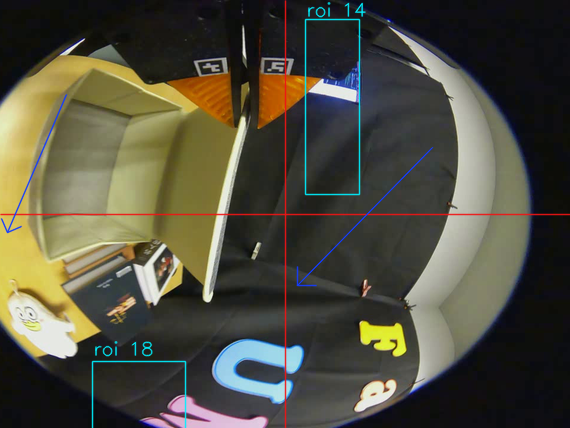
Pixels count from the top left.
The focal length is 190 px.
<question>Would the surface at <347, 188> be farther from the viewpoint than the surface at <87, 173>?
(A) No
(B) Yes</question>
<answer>B</answer>
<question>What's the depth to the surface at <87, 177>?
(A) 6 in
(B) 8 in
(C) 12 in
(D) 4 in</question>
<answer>B</answer>
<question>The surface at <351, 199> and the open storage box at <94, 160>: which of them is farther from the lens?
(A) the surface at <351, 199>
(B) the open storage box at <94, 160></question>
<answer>A</answer>
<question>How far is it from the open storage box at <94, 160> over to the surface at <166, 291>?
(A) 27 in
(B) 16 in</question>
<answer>A</answer>
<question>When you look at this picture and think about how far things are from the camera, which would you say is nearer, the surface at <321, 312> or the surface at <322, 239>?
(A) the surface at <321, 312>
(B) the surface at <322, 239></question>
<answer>A</answer>
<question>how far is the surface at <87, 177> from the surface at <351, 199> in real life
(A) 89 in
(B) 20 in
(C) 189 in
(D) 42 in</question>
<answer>D</answer>
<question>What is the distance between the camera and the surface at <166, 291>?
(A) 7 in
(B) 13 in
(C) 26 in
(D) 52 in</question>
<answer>C</answer>
